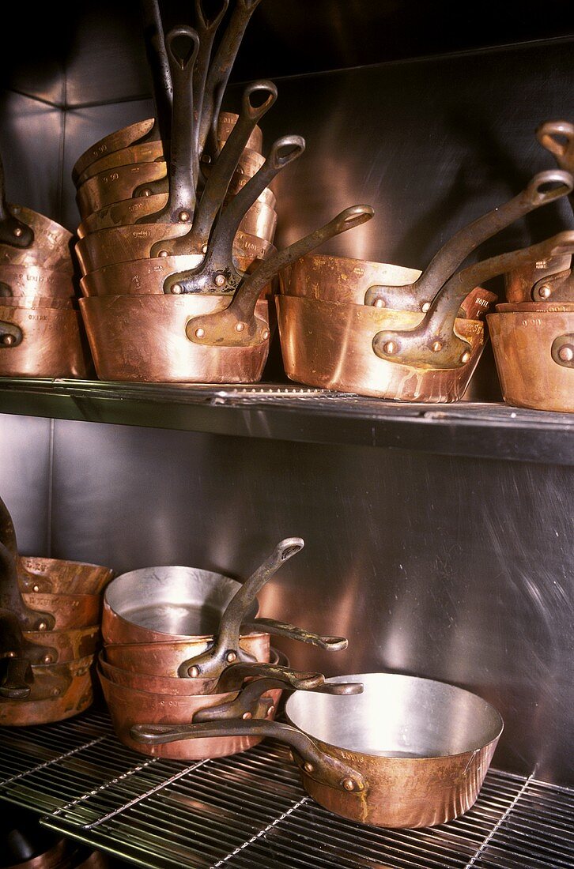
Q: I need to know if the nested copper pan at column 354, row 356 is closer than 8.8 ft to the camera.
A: yep
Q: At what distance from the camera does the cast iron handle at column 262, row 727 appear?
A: approximately 4.0 ft
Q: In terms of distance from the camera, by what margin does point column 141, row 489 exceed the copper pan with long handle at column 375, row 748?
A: approximately 0.8 ft
